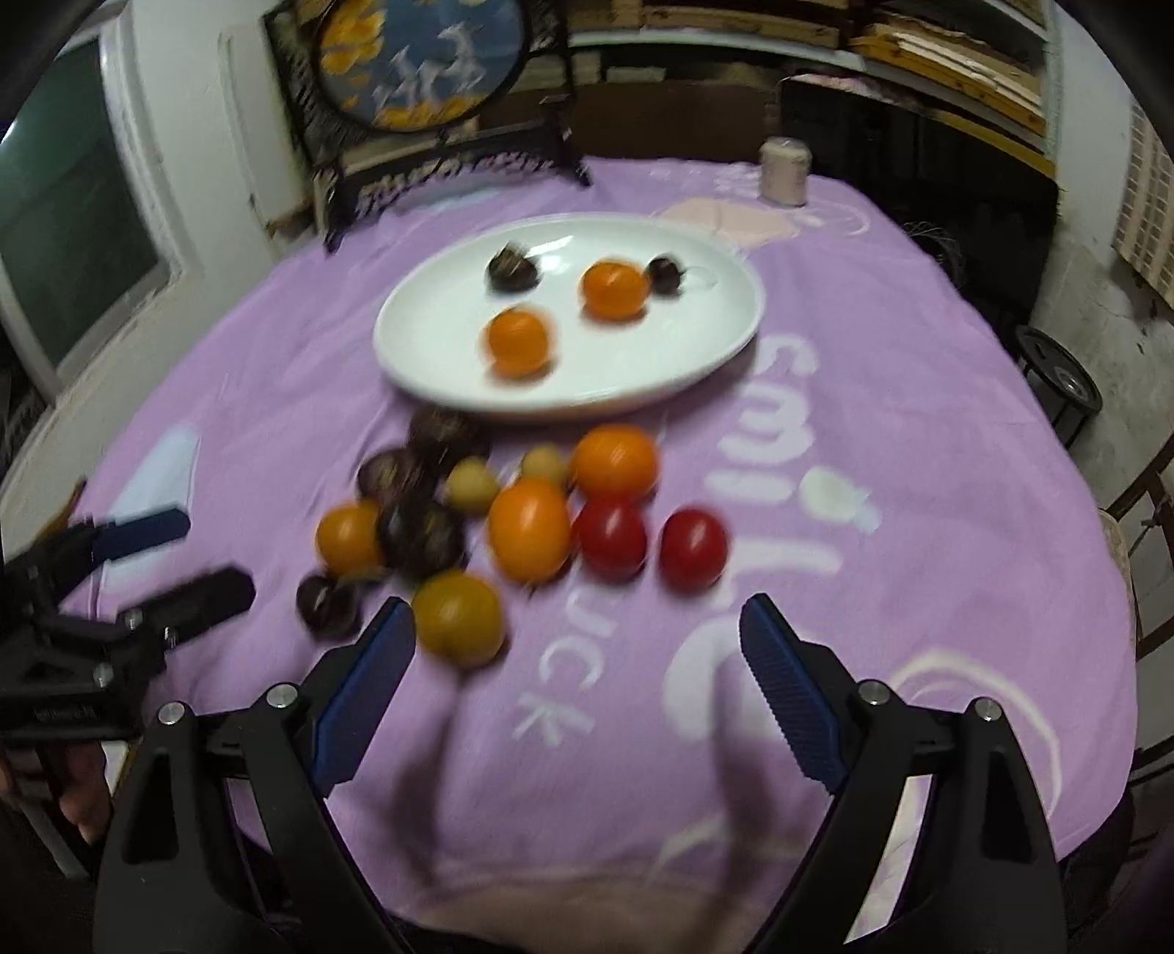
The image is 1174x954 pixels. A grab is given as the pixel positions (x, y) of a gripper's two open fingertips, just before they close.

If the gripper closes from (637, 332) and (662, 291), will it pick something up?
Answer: No

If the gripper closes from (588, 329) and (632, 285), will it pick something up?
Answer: Yes

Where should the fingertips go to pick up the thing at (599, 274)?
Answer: [[575, 296], [661, 301]]

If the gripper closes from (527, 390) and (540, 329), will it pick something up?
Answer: Yes

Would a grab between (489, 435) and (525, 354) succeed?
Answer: No

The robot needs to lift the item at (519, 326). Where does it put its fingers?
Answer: [[463, 366], [583, 346]]

